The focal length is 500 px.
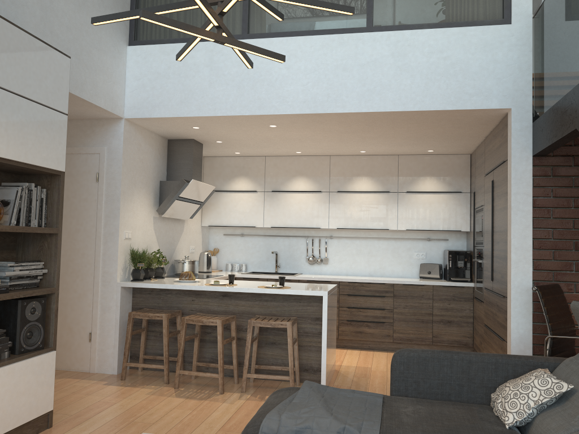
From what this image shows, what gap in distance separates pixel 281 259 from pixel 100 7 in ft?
12.4

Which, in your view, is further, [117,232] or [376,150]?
[376,150]

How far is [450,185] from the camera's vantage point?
242 inches

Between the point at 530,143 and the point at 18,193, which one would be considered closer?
the point at 18,193

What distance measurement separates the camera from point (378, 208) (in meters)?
6.31

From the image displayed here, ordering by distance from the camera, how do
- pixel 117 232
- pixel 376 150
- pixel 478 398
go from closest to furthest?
pixel 478 398 → pixel 117 232 → pixel 376 150

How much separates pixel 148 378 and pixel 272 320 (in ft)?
4.20

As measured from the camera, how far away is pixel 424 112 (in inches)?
169

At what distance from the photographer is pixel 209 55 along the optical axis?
4.63 meters

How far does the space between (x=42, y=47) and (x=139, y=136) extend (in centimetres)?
195

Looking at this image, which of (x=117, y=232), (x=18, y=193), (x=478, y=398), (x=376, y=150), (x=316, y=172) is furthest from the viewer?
(x=316, y=172)

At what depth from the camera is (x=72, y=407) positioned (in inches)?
146

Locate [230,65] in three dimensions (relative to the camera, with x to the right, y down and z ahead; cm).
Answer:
(-54, -139, 458)

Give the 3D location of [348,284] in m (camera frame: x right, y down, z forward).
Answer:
(0.71, 0.82, 6.06)

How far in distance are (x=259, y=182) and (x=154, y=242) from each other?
1774mm

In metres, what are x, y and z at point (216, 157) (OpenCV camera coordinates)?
(-0.98, -0.80, 6.77)

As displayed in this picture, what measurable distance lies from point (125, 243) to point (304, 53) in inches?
96.3

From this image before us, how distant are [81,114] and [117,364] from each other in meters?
2.35

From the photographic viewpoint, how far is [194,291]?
15.6 ft

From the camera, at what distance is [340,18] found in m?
4.46

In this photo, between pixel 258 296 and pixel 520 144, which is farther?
pixel 258 296

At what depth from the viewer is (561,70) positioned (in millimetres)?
3497

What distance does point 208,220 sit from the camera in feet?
22.1
